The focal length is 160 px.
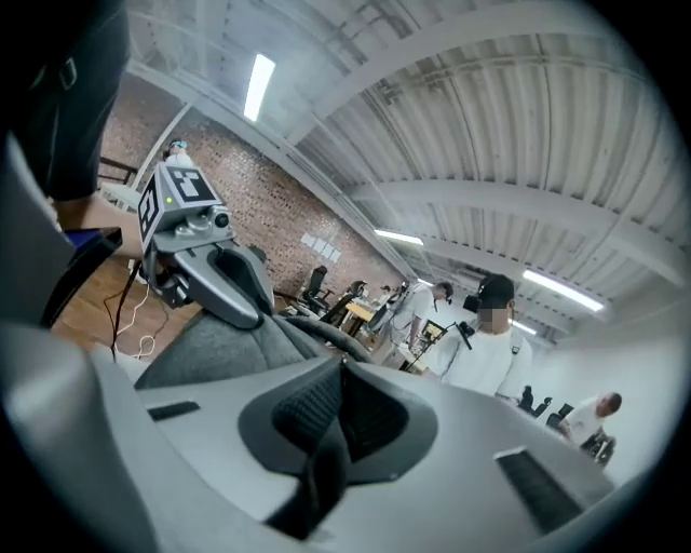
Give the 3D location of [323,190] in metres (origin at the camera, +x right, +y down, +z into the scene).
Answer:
(-0.461, -1.894, 3.386)

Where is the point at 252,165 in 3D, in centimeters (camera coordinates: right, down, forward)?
(-175.8, -209.9, 253.2)

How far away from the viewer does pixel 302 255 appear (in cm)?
386.5

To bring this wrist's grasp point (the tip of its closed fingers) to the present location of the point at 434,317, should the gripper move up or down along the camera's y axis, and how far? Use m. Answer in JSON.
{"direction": "down", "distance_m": 1.326}

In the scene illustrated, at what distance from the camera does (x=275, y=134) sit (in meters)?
2.16

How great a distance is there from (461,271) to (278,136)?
4.89m

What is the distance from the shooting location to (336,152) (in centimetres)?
251.2

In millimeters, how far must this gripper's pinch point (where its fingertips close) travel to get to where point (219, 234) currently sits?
179

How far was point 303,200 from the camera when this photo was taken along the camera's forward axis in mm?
3375

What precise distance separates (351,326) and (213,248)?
336.5 cm

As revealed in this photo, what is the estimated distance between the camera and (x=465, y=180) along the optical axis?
5.132 ft

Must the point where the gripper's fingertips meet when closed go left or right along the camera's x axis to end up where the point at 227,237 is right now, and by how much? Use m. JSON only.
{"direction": "left", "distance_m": 0.137}

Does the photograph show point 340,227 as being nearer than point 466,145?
No

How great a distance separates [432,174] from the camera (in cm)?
187.6

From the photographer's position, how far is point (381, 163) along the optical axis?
7.341 feet

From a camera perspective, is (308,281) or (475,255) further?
(308,281)

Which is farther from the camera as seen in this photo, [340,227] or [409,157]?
[340,227]

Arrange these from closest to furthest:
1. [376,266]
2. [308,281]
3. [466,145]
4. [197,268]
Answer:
1. [197,268]
2. [466,145]
3. [308,281]
4. [376,266]

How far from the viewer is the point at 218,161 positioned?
2171mm

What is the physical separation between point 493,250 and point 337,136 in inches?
131.94

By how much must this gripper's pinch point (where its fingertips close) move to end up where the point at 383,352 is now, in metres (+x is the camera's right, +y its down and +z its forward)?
(0.532, 0.969, 1.895)

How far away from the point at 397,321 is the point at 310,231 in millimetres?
2827

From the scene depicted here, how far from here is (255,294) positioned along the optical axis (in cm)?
15.7

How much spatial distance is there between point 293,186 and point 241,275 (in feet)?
11.91

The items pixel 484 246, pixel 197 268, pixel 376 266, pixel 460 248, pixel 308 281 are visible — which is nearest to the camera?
pixel 197 268

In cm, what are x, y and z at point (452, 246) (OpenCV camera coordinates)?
(233.1, -61.2, 308.8)

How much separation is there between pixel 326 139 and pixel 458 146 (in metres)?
2.03
